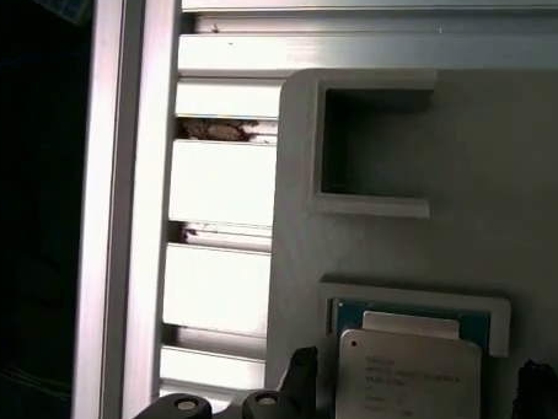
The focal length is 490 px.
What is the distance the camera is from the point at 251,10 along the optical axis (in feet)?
0.575

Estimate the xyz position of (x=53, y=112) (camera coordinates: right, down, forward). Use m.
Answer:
(-0.493, -0.212, 1.030)

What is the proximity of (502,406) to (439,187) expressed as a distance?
7.2cm

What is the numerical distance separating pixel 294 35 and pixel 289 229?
70mm

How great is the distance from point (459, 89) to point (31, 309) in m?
1.127

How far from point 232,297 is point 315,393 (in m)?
0.051

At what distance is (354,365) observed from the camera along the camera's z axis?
0.155 metres

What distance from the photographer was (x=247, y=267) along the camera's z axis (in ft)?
0.591

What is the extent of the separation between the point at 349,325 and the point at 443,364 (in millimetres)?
29

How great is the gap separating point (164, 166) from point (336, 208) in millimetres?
82

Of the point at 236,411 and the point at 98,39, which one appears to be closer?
the point at 236,411

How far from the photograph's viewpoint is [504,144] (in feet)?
0.514

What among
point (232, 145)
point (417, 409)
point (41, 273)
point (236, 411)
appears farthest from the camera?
point (41, 273)

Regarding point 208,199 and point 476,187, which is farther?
point 208,199

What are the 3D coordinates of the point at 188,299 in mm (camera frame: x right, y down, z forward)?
(-35, 34, 186)

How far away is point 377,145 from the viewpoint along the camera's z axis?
16.4 cm

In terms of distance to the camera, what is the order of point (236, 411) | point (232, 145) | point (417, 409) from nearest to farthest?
point (236, 411)
point (417, 409)
point (232, 145)

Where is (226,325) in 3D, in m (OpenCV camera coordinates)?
(-0.020, 0.043, 0.184)

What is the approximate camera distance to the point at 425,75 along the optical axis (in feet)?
0.407

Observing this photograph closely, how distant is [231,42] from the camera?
0.584ft

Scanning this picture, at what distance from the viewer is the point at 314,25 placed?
17.3 cm

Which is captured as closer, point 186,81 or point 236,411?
point 236,411

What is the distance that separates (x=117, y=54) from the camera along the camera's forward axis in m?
0.183
